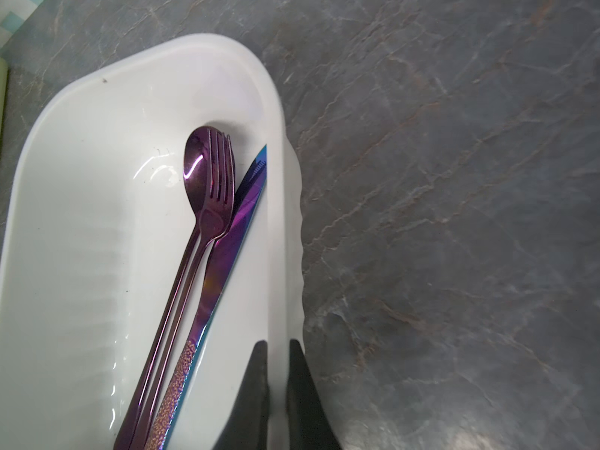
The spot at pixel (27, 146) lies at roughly 127 mm from the camera.
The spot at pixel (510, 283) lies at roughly 116 mm from the camera.
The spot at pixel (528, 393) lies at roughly 112 mm from the camera.
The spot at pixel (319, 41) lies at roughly 153 mm from the camera.
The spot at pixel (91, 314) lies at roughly 156 mm from the camera.
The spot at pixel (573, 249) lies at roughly 112 mm from the camera.
